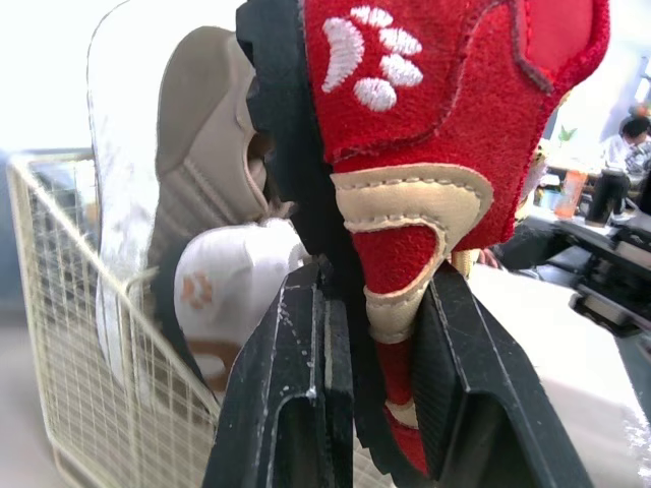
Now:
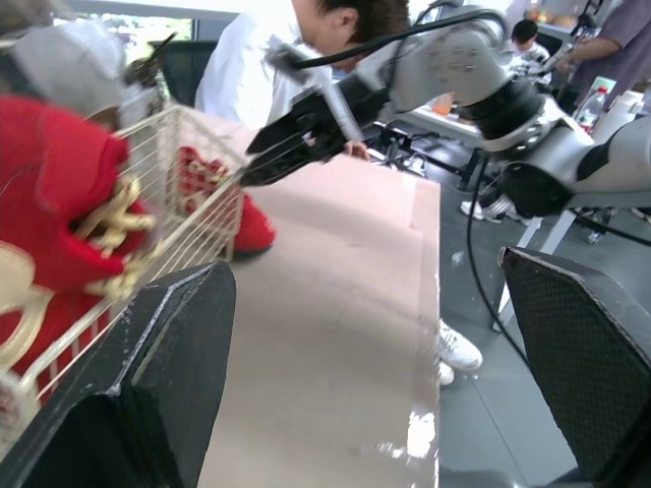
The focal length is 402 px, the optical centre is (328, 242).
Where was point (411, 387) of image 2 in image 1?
out of view
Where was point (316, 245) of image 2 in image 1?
hidden
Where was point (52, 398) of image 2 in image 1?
on the gripper
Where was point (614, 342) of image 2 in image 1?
on the gripper
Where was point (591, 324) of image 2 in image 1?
on the gripper
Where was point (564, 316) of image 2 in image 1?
on the gripper
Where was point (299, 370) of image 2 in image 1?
out of view
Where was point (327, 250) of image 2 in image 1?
hidden
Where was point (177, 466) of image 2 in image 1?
on the gripper
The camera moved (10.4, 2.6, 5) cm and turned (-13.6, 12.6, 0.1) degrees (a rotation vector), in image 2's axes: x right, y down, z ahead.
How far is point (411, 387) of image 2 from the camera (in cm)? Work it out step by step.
In image 1: out of view, so can't triangulate
Estimated depth ≈ 31.2 cm
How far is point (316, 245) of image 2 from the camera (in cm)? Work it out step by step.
In image 1: hidden, so can't triangulate
Estimated depth ≈ 45.4 cm
